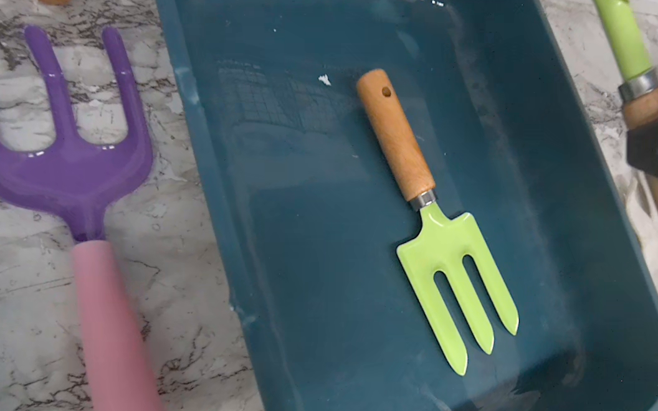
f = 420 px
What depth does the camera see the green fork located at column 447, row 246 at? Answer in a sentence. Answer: From the viewpoint of this photo, the green fork located at column 447, row 246 is 280 millimeters away.
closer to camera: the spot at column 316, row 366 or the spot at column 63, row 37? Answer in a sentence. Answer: Comparing the spot at column 316, row 366 with the spot at column 63, row 37, the nearer to the camera is the spot at column 316, row 366.
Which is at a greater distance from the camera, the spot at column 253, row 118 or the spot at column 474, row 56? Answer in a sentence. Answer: Between the spot at column 253, row 118 and the spot at column 474, row 56, the more distant from the lens is the spot at column 474, row 56.
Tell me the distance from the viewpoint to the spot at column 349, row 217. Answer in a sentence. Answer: Looking through the camera, the spot at column 349, row 217 is about 275 millimeters away.
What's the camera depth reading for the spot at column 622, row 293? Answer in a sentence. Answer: The distance between the lens and the spot at column 622, row 293 is 251 millimeters.
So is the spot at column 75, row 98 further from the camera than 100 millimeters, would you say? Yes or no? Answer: Yes.
